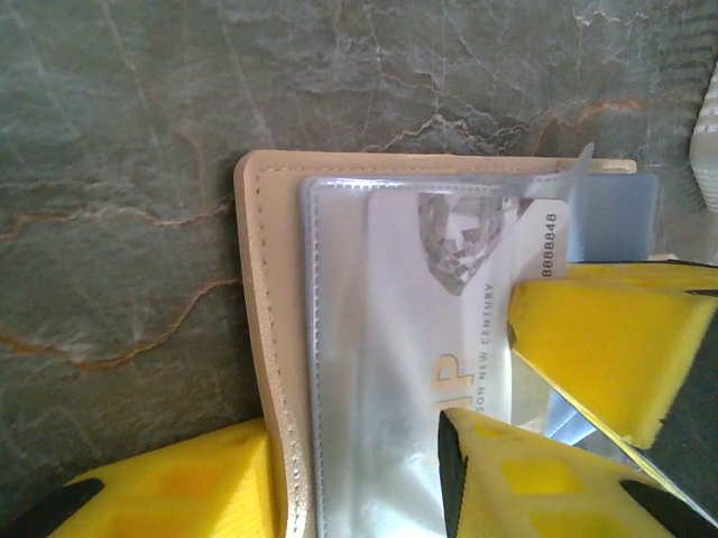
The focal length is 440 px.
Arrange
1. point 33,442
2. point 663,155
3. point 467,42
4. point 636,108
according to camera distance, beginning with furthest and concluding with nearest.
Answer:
point 663,155 > point 636,108 > point 467,42 > point 33,442

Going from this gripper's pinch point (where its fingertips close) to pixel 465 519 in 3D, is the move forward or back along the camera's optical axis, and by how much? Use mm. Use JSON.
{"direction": "back", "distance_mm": 22}

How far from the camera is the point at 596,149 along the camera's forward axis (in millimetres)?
164

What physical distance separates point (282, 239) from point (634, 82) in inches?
6.76

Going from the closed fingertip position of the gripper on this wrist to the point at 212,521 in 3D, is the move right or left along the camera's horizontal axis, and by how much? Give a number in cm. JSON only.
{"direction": "left", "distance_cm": 1.9}

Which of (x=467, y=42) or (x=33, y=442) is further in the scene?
(x=467, y=42)

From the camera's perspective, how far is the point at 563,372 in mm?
99

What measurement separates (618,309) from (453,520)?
5.5 centimetres

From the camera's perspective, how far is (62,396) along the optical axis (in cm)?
6.6

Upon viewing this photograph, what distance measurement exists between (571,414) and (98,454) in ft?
0.413

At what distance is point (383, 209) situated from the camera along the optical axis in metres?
0.089

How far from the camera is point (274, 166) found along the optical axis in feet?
0.260

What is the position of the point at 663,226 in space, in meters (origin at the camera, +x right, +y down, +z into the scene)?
(0.163, -0.023, 0.230)

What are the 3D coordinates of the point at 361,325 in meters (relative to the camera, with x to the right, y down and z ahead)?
(0.002, 0.011, 0.091)

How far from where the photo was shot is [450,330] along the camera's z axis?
102 millimetres

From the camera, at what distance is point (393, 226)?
0.298ft

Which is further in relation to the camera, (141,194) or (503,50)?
(503,50)

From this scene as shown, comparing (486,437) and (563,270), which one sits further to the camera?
(563,270)

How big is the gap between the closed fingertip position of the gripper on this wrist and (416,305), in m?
0.030

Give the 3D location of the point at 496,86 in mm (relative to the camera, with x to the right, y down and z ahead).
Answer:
(39, -50, 119)

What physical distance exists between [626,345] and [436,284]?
41mm

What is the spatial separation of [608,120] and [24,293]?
0.614 ft

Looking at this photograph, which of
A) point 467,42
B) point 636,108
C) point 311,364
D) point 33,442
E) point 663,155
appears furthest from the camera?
point 663,155

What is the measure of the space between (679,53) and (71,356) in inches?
10.19

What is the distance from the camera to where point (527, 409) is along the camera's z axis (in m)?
0.123

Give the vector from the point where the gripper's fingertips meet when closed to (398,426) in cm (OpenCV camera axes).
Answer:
(0.9, 0.1, 0.6)

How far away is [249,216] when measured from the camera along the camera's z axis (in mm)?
77
